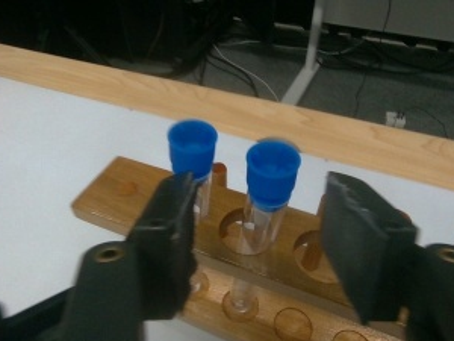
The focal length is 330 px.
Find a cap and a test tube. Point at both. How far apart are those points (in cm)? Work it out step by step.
Cap: pixel (192, 135), depth ≈ 11.0 cm
Test tube: pixel (273, 155), depth ≈ 10.1 cm
Difference across the image ≈ 2.7 cm
Depth difference = 11.0 − 10.1 = 0.9 cm
Straight-line distance = √(difference across the image² + depth difference²) = √(2.7² + 0.9²) = 2.8 cm
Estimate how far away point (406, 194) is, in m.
0.254
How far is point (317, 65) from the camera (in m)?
1.630
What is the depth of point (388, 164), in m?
0.304
